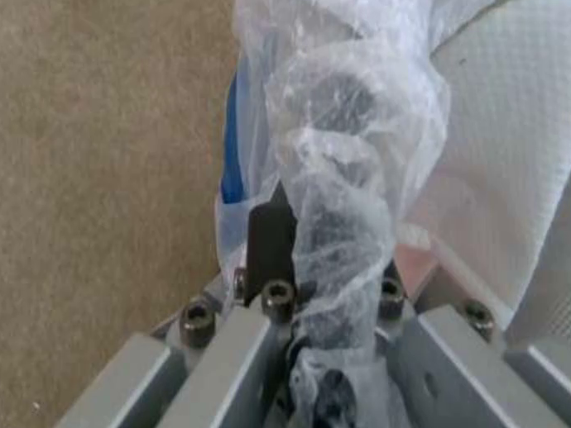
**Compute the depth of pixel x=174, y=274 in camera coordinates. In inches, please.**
14.0 inches.

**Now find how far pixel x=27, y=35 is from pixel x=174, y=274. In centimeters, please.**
22.9 centimeters.

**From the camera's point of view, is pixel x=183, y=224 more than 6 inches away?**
Yes.

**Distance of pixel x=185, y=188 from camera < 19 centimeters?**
No.

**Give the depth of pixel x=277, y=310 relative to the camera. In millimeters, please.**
99 millimeters.

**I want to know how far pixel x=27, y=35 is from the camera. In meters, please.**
0.373 meters.

